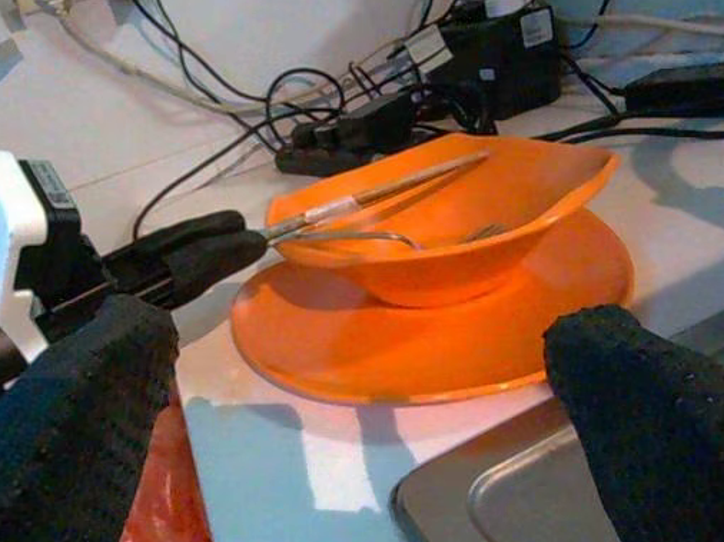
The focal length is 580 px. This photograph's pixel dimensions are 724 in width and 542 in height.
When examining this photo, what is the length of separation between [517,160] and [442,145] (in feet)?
0.214

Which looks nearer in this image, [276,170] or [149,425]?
[149,425]

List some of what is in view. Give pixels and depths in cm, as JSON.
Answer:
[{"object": "thin stick", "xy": [372, 190], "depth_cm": 37.9}]

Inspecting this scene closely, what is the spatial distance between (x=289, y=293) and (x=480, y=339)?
0.448ft

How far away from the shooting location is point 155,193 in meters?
0.750

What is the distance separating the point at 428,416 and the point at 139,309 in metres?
0.175

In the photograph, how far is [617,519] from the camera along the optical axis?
0.085 m

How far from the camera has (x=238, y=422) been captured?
28.0 centimetres

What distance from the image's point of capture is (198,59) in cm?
71.7

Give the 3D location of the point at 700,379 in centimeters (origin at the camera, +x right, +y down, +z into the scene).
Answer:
(4.2, 1.4, 7.3)

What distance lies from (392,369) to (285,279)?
130 mm

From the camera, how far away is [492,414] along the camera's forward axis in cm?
23.6

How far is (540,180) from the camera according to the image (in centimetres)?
33.8

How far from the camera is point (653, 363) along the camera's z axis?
7.8cm

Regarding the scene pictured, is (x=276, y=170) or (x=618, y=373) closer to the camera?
(x=618, y=373)

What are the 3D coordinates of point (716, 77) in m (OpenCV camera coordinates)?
(0.289, -0.158, 0.482)

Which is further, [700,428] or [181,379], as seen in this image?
[181,379]

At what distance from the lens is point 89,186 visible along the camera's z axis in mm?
723
